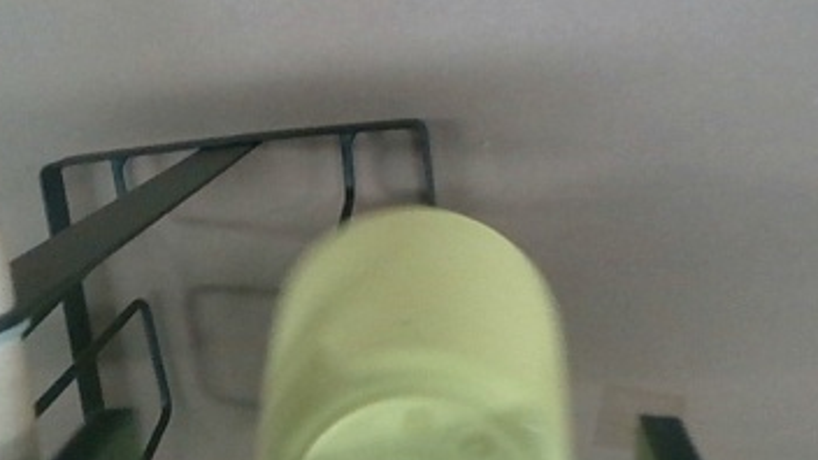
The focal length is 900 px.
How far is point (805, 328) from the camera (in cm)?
31.3
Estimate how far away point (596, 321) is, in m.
0.31
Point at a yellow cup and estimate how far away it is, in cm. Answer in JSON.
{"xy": [414, 433], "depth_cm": 15.3}
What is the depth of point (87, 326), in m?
0.32
